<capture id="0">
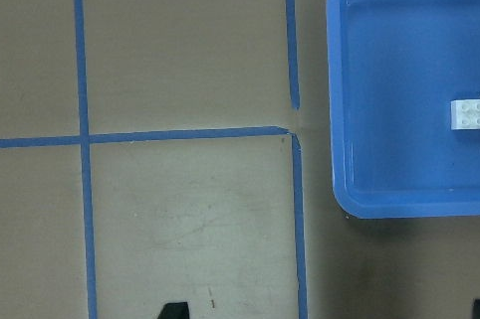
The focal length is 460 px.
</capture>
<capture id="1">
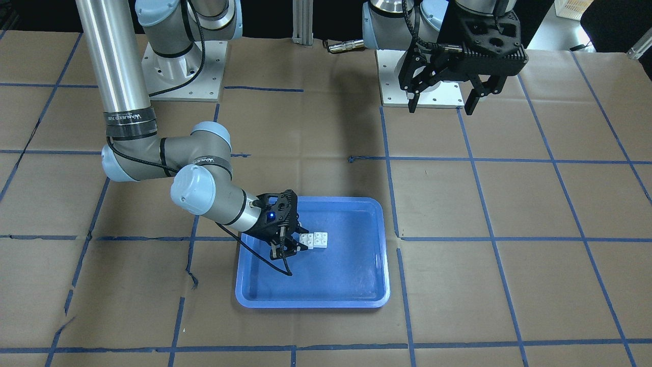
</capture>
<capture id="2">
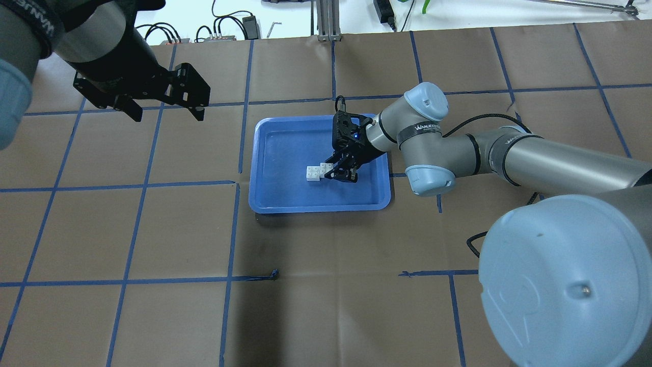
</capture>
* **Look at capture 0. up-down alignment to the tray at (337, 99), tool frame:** 7 cm up.
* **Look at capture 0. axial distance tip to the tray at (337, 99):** 34 cm.
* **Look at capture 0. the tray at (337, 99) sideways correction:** 3 cm to the right.
